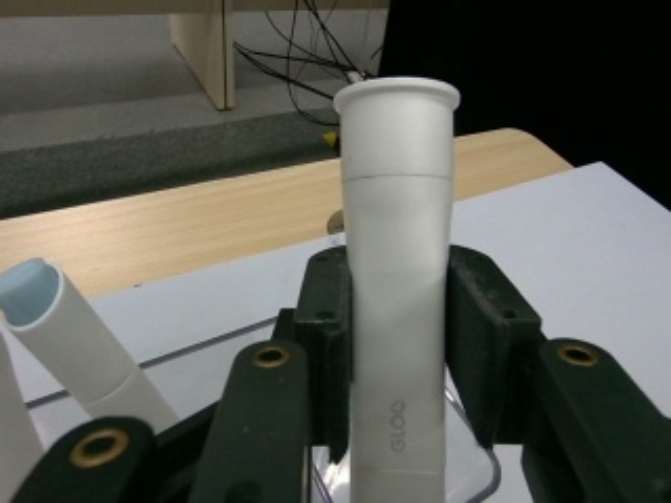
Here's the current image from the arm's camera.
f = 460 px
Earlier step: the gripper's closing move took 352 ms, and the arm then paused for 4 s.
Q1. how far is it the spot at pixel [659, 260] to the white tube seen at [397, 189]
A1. The Euclidean distance from the spot at pixel [659, 260] to the white tube seen at [397, 189] measures 33.1 centimeters.

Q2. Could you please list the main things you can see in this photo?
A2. I can see white tubes, a dark gripper, a white surface, a clear plastic item, a wooden tabletop and some black cables.

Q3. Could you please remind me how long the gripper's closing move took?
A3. The gripper's closing move took 352 ms.

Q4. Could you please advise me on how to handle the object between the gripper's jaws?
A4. Please hold it firmly but gently around its sides, so that it neither slips nor gets squashed.

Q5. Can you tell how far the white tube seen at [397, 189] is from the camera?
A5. The scene depth at the white tube seen at [397, 189] is 7.9 centimeters.

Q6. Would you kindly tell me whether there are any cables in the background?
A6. Yes, there are dark cables in the background.

